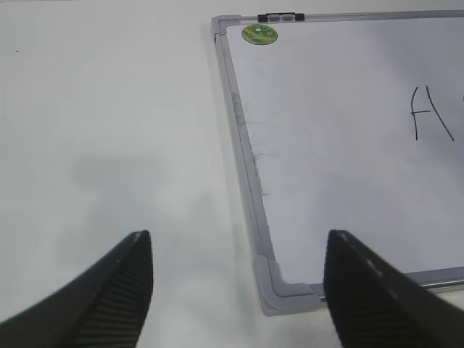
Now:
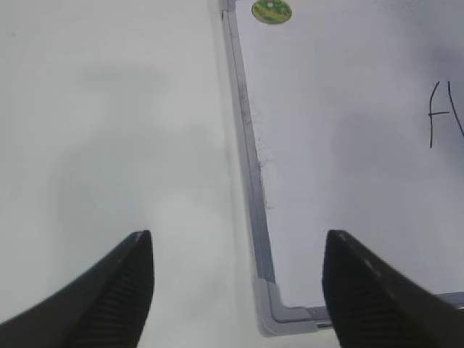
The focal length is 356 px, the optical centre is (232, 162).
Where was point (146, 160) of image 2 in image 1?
[146, 157]
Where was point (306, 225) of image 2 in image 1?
[302, 209]
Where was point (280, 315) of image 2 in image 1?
[281, 290]
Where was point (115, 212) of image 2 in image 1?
[115, 203]
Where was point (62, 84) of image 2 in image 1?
[68, 96]
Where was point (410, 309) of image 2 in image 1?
on the gripper
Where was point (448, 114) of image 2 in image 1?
[429, 112]
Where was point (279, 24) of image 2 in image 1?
[266, 45]
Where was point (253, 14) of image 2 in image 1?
[243, 37]
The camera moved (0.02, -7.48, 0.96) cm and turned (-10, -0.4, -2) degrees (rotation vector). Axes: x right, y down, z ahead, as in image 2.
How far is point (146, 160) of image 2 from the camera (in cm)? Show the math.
Match in image 1: (146, 157)
Lens distortion: small
Without the rotation = (146, 157) rotated by (10, 0.4, 2) degrees = (148, 91)
Shift in y = 91 - 160 = -69 px
Pixels from centre = 91 - 162 = -71 px
Depth = (focal length · move down - pixels from centre · move ahead) / shift = (356 · (-7.48) - (-71) · 0.96) / (-69) = (-2662.88 - (-68.16)) / (-69) = -2594.72 / (-69) = 37.6 cm
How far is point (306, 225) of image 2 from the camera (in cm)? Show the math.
Match in image 1: (302, 209)
Lens distortion: small
Without the rotation = (302, 209) rotated by (10, 0.4, 2) degrees = (303, 149)
Shift in y = 149 - 225 = -76 px
Pixels from centre = 149 - 162 = -13 px
Depth = (focal length · move down - pixels from centre · move ahead) / shift = (356 · (-7.48) - (-13) · 0.96) / (-76) = (-2662.88 - (-12.48)) / (-76) = -2650.4 / (-76) = 34.9 cm
